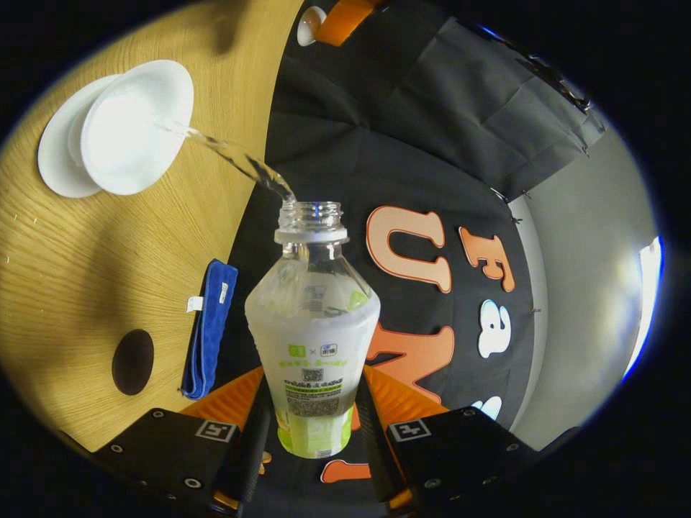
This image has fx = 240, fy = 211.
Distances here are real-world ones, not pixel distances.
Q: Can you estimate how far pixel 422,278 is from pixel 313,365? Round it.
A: 0.58 m.
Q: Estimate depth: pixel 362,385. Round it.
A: 0.11 m.
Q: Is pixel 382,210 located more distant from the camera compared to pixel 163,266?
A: Yes.
